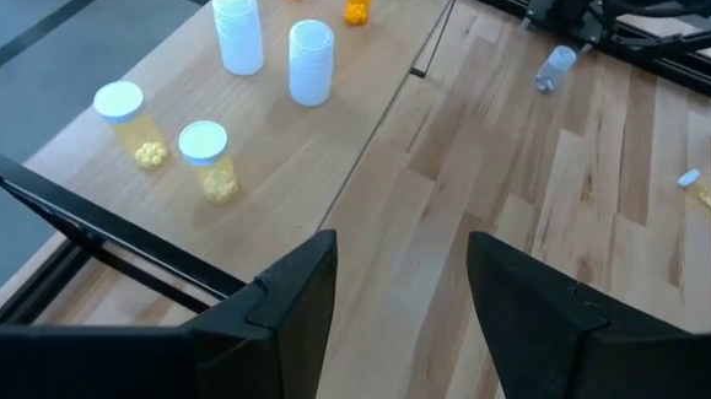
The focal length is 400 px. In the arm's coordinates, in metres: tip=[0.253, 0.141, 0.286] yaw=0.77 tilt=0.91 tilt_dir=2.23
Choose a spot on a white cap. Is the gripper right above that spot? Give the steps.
White cap: at (203, 141)
Going straight down, the gripper lands at: (340, 372)
Error right in the image ≈ -0.094 m
Error up in the image ≈ 0.095 m
Image right, in the arm's axes = (cos(yaw), sin(yaw)) = (cos(0.77), sin(0.77)) = (0.718, 0.696)
Image up, in the arm's axes = (-sin(yaw), cos(yaw)) = (-0.696, 0.718)
Move = error right * image right + error up * image up = -0.094 * (0.718, 0.696) + 0.095 * (-0.696, 0.718) = (-0.134, 0.003) m
Goal = tip + move = (0.253, 0.141) + (-0.134, 0.003) = (0.119, 0.144) m
Distance to move = sqrt((-0.134)^2 + 0.003^2) = 0.134 m
Lined up (within 0.02 m)? 0.134 >= 0.02, so no
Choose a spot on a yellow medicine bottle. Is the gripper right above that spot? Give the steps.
Yellow medicine bottle: at (118, 102)
Going straight down, the gripper lands at: (340, 372)
Error right in the image ≈ -0.147 m
Error up in the image ≈ 0.118 m
Image right, in the arm's axes = (cos(yaw), sin(yaw)) = (cos(0.77), sin(0.77)) = (0.718, 0.696)
Image up, in the arm's axes = (-sin(yaw), cos(yaw)) = (-0.696, 0.718)
Move = error right * image right + error up * image up = -0.147 * (0.718, 0.696) + 0.118 * (-0.696, 0.718) = (-0.188, -0.018) m
Goal = tip + move = (0.253, 0.141) + (-0.188, -0.018) = (0.065, 0.123) m
Distance to move = sqrt((-0.188)^2 + (-0.018)^2) = 0.189 m
Lined up (within 0.02 m)? 0.189 >= 0.02, so no
